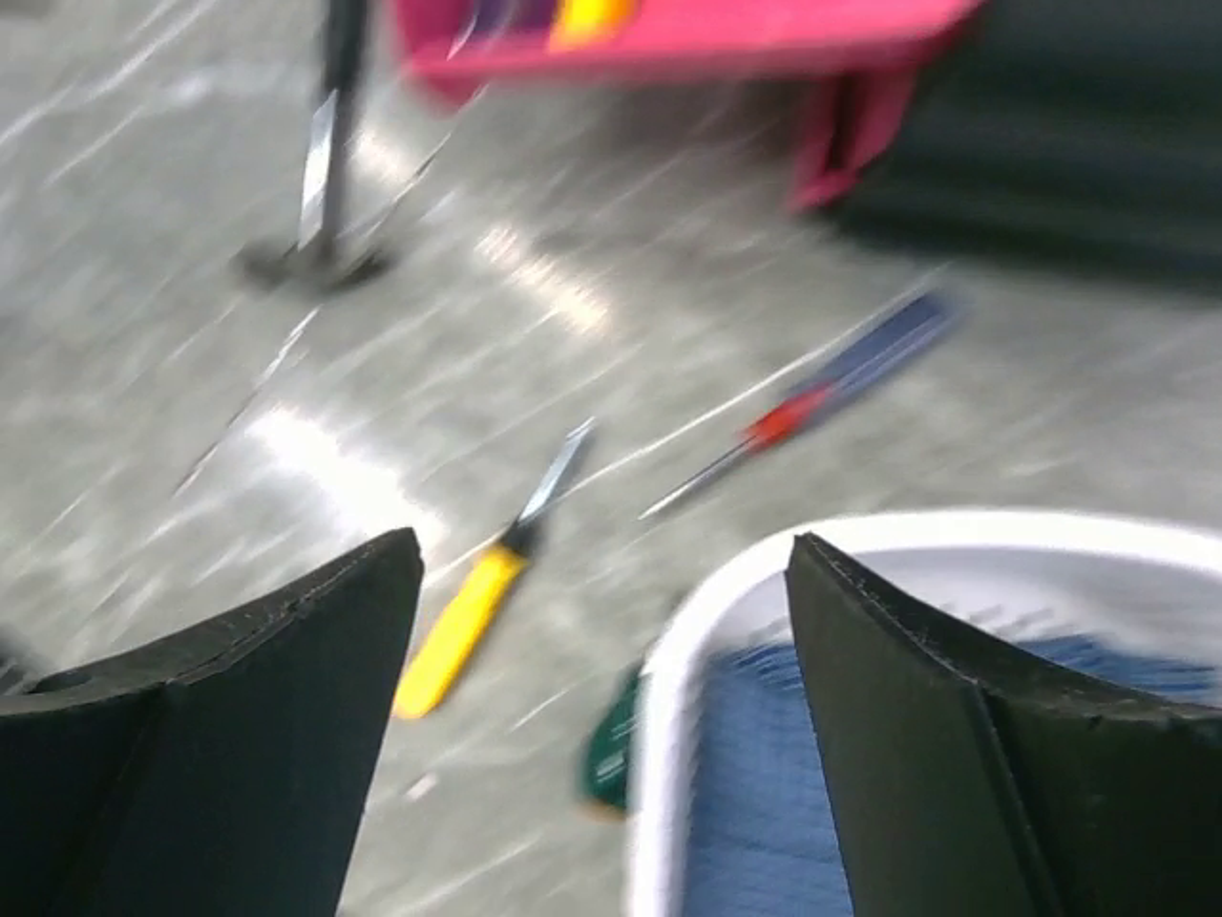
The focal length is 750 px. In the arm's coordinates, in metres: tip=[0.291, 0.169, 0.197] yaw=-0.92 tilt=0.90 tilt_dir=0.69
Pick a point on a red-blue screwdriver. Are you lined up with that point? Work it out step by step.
Red-blue screwdriver: at (841, 383)
Going straight down, the gripper lands at: (643, 506)
Error right in the image ≈ 0.085 m
Error up in the image ≈ 0.054 m
Image right, in the arm's axes = (cos(yaw), sin(yaw)) = (cos(-0.92), sin(-0.92)) = (0.606, -0.796)
Image up, in the arm's axes = (-sin(yaw), cos(yaw)) = (0.796, 0.606)
Move = error right × image right + error up × image up = 0.085 × (0.606, -0.796) + 0.054 × (0.796, 0.606) = (0.094, -0.035) m
Target = tip + move = (0.291, 0.169) + (0.094, -0.035) = (0.385, 0.134) m
Length of the move = √(0.094² + (-0.035)²) = 0.100 m
Lined up (within 0.02 m)? 0.100 ≥ 0.02, so no
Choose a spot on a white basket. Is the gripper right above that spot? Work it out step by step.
White basket: at (919, 530)
Going straight down, the gripper lands at: (643, 506)
Error right in the image ≈ 0.094 m
Error up in the image ≈ -0.004 m
Image right, in the arm's axes = (cos(yaw), sin(yaw)) = (cos(-0.92), sin(-0.92)) = (0.606, -0.796)
Image up, in the arm's axes = (-sin(yaw), cos(yaw)) = (0.796, 0.606)
Move = error right × image right + error up × image up = 0.094 × (0.606, -0.796) + (-0.004) × (0.796, 0.606) = (0.054, -0.077) m
Target = tip + move = (0.291, 0.169) + (0.054, -0.077) = (0.345, 0.092) m
Length of the move = √(0.054² + (-0.077)²) = 0.094 m
Lined up (within 0.02 m)? 0.094 ≥ 0.02, so no
